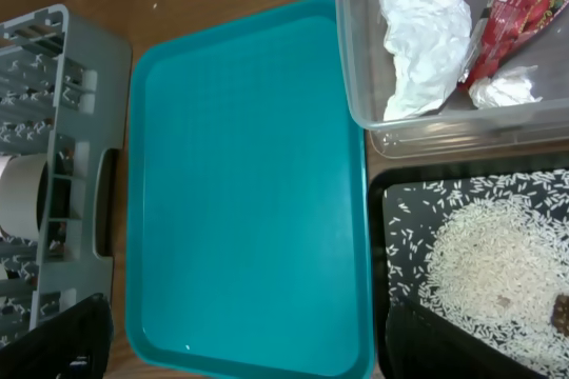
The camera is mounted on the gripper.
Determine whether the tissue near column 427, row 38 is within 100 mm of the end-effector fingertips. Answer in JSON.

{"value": false}

